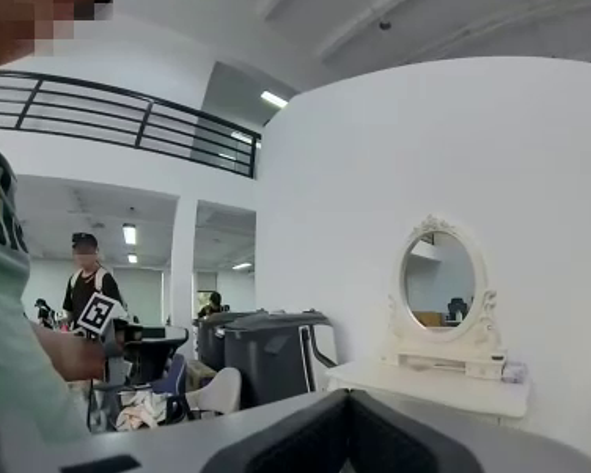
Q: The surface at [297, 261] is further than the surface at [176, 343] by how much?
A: approx. 6.2 ft
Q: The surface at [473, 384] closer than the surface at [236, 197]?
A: yes
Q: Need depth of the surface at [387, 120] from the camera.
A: approx. 5.4 ft
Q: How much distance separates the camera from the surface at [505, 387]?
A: approx. 2.0 ft
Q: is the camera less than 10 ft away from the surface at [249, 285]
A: no
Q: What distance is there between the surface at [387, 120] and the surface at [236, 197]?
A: approx. 7.2 ft
